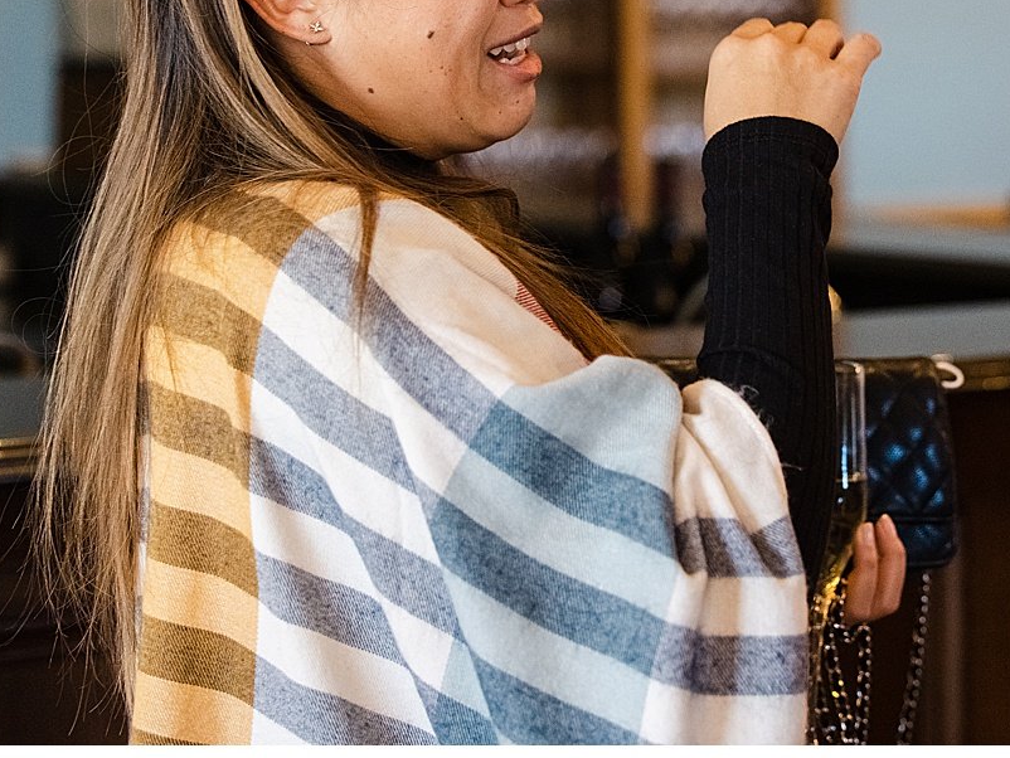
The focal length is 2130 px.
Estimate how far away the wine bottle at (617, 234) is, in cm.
403.1
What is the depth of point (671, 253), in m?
3.92
